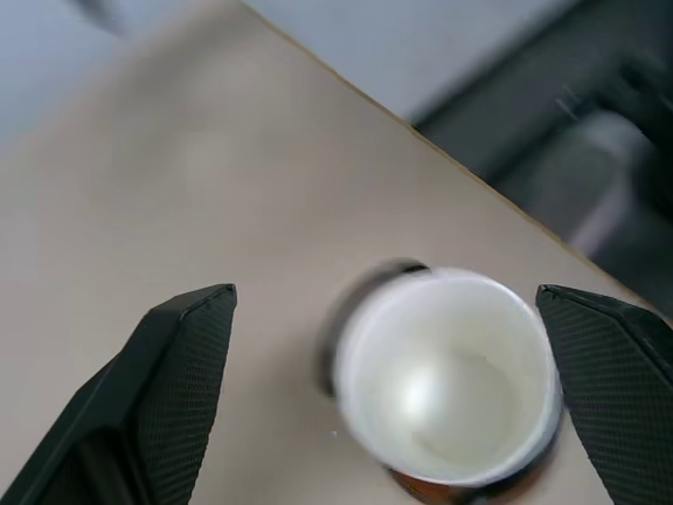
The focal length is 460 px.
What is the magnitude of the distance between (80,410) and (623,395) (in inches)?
3.18

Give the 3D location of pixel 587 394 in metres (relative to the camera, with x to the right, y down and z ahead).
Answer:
(0.046, 0.026, 0.084)

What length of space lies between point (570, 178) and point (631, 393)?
44.3cm

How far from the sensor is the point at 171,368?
0.222 ft

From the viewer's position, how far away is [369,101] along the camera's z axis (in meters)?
0.39

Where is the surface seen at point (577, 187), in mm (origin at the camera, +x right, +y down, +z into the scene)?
(241, -65, 458)

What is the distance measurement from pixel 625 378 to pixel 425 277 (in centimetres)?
11.4

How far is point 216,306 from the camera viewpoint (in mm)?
90

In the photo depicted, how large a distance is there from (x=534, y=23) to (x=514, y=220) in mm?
928

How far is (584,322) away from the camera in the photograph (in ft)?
0.28

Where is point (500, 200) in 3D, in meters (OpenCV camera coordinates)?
(0.114, -0.036, 0.319)

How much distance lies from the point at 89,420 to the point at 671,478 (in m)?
0.08

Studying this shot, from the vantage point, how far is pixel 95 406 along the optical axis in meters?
0.06

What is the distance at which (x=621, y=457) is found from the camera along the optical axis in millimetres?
73

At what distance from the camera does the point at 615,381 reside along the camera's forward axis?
2.93 inches

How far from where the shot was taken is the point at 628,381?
2.79 inches

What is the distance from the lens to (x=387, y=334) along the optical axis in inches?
7.40
